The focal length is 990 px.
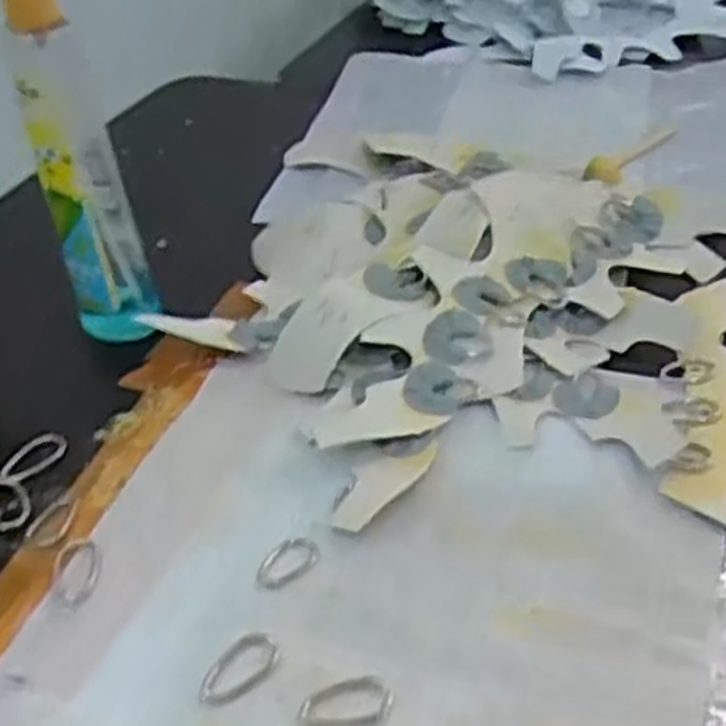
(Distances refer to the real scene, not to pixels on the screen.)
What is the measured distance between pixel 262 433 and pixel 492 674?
17.2 cm

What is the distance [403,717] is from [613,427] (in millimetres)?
178

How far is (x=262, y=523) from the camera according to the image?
1.453ft

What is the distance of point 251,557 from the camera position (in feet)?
1.417

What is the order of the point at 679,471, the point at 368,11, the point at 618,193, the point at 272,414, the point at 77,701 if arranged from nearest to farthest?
1. the point at 77,701
2. the point at 679,471
3. the point at 272,414
4. the point at 618,193
5. the point at 368,11

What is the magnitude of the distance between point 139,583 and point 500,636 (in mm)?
155

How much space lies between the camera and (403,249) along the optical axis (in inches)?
22.15

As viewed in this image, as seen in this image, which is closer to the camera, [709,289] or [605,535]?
[605,535]

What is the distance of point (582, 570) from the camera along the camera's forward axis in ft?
1.343

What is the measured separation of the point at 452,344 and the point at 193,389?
14.3 centimetres

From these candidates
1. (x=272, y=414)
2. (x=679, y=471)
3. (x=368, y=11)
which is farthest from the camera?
(x=368, y=11)

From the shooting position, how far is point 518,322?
0.527 metres

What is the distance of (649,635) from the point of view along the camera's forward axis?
381 mm

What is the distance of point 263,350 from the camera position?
1.790ft

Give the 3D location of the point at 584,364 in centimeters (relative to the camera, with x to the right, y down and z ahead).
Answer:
(11.8, 0.1, 52.0)

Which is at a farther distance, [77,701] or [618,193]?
[618,193]

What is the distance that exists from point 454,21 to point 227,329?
515 mm

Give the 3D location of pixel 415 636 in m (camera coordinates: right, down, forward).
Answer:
(0.021, 0.108, 0.389)

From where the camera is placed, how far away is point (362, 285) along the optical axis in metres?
0.538

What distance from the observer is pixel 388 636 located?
0.389 meters

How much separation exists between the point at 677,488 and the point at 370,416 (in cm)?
14.8

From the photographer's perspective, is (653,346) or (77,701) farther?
(653,346)

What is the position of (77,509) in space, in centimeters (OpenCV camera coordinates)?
(-13.2, 6.8, 47.0)
